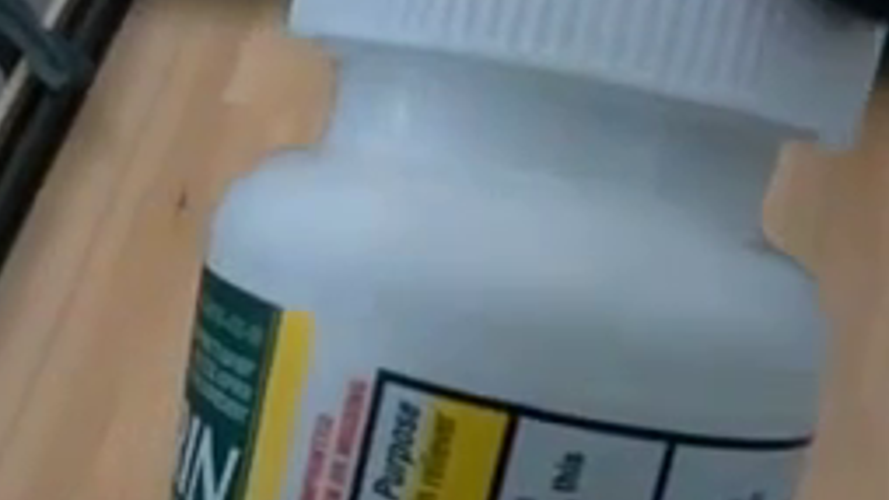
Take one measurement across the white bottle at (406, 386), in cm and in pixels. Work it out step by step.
Real span ~ 4.3 cm
Edge pixels: (195, 350), (798, 454)
Apparent span = sqrt((798 - 195)**2 + (454 - 350)**2) = 612 px
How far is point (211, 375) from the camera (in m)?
0.08
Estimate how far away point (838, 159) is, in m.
0.44
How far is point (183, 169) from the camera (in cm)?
48.0
